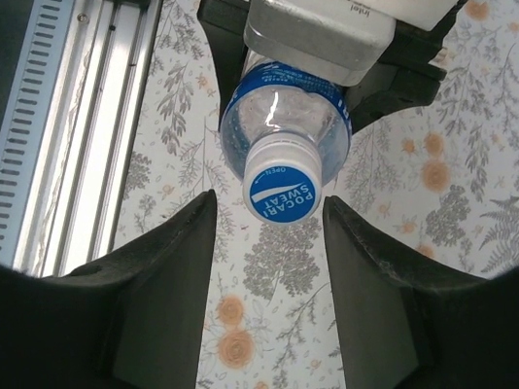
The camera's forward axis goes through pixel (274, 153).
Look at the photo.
Question: What move, in mm along the camera axes (x right, y down, z forward), would bring the gripper's fingertips exactly to the bottle?
Answer: (7, -29, 7)

